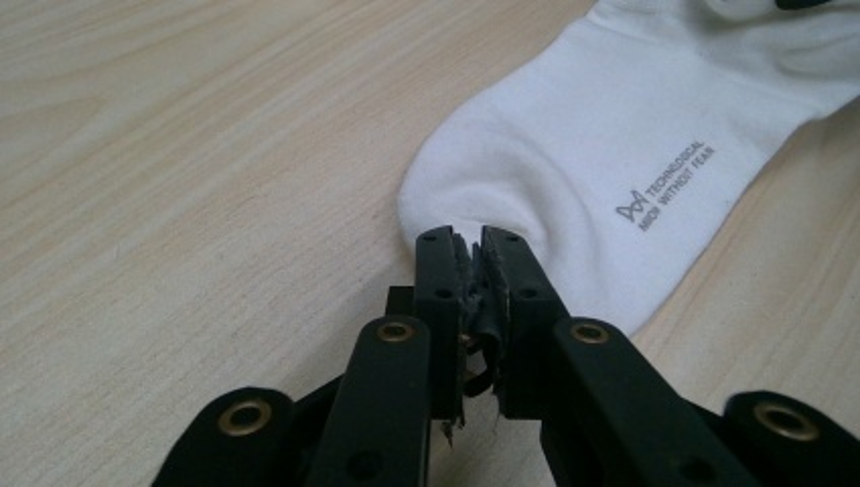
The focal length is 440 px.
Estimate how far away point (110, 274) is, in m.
0.109
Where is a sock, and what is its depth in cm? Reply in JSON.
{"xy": [601, 157], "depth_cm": 13.1}
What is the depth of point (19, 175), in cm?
11.9
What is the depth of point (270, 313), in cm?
10.8
